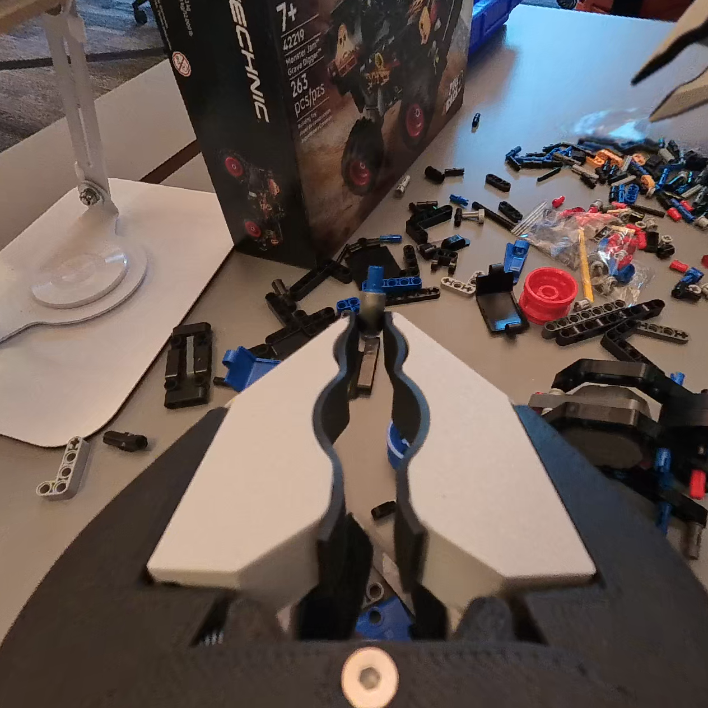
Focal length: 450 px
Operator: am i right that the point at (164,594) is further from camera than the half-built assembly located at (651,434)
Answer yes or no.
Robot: no
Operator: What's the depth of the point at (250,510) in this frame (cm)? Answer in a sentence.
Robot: In this image, the depth of the point at (250,510) is roughly 7 cm.
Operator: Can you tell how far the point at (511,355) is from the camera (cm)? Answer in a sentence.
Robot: In this image, the depth of the point at (511,355) is roughly 26 cm.
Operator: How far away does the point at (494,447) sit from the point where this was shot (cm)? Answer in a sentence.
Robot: In camera coordinates, the point at (494,447) has a depth of 8 cm.
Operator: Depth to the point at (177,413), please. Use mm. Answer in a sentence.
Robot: The depth of the point at (177,413) is 257 mm.
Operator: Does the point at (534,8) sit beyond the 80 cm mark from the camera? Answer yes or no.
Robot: no
